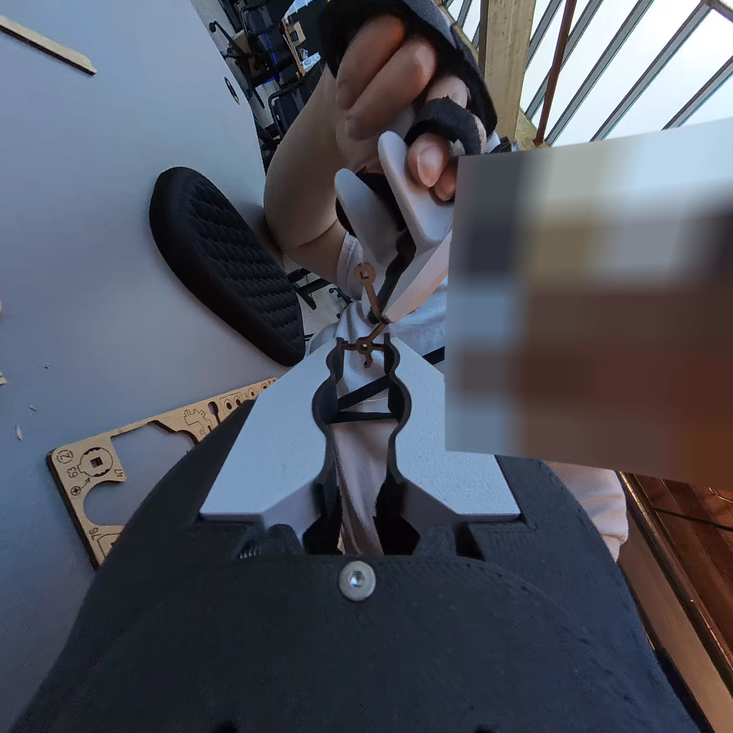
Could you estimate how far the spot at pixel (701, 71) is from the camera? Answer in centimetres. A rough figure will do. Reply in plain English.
I'd estimate 350 cm.

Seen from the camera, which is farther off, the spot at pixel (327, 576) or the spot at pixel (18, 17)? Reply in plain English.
The spot at pixel (18, 17) is farther.

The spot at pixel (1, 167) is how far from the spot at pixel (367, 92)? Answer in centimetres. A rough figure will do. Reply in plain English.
approx 16 cm

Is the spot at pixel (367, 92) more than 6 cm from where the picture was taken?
yes

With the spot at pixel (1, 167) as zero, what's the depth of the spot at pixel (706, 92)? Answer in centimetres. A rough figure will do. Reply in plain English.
340 cm behind.

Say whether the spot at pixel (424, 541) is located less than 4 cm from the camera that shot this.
no

